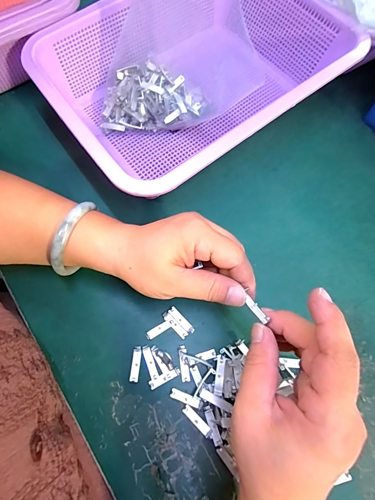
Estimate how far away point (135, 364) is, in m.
0.260
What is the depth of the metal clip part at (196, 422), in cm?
24.6
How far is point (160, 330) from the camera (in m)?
0.270
